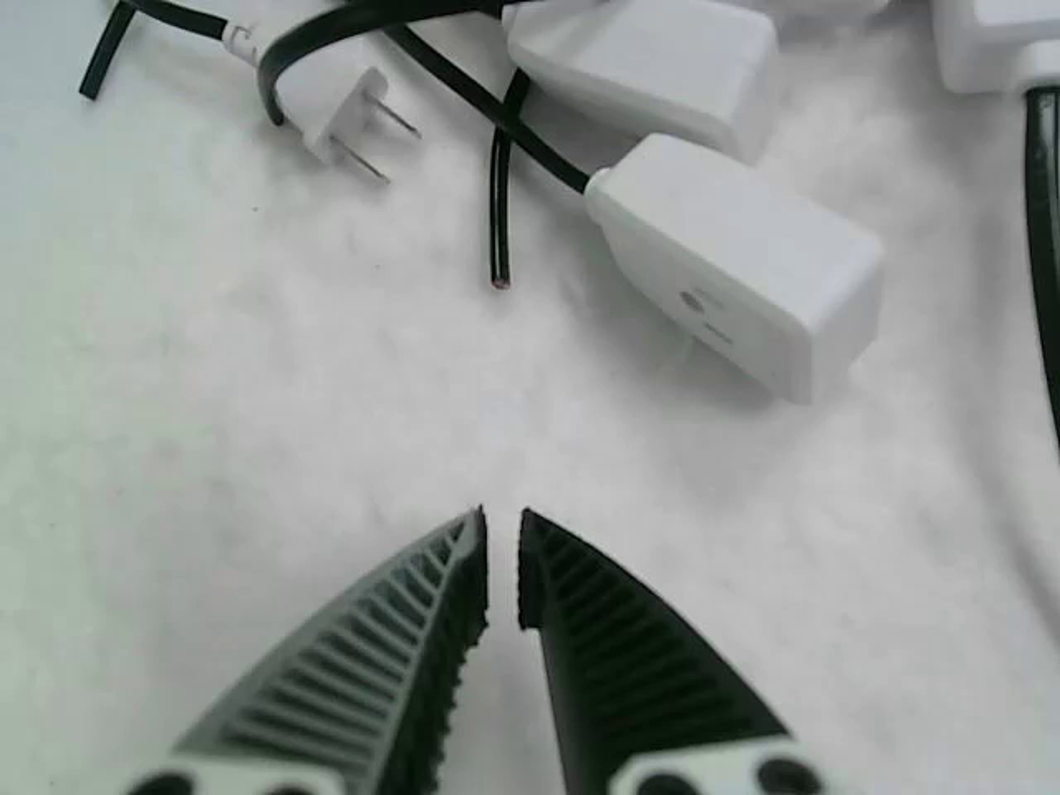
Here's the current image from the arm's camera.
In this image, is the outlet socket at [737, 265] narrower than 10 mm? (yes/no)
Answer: No
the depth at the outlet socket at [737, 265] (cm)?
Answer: Approximately 11.6 cm
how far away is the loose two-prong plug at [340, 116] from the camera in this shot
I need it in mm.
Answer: Approximately 165 mm
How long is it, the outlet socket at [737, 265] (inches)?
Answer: Approximately 2.1 in
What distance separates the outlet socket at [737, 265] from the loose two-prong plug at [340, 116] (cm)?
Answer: Approximately 9.6 cm
